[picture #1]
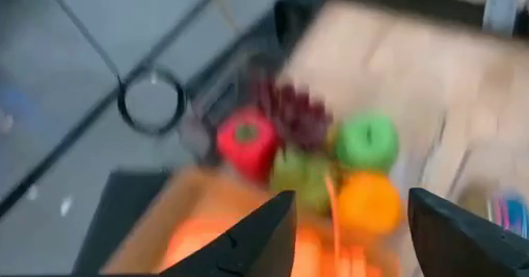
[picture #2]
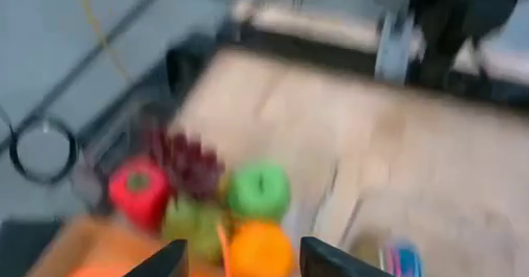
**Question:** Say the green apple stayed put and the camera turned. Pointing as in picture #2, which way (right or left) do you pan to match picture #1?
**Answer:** left

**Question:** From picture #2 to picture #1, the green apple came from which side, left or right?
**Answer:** left

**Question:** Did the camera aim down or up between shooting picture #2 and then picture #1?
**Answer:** down

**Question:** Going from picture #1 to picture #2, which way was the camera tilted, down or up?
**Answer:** up

